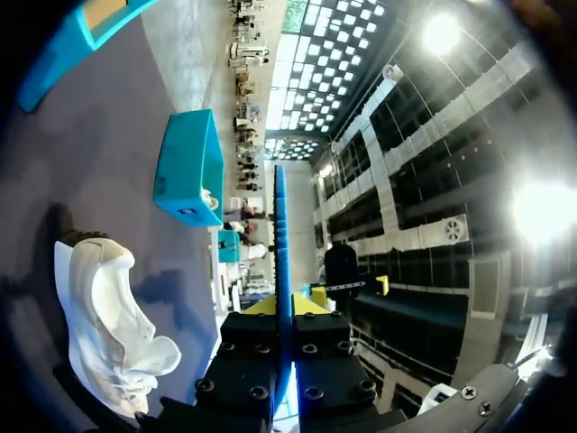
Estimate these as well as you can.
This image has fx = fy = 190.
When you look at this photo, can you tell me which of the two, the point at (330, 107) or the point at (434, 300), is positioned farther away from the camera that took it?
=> the point at (330, 107)
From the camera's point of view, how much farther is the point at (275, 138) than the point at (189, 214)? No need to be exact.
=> 6.3 m
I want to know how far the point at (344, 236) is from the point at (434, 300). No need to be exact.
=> 4.0 m
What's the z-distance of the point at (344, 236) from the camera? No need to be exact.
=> 6.6 m
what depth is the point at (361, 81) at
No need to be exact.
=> 4.8 m
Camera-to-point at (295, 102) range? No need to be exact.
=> 5.8 m
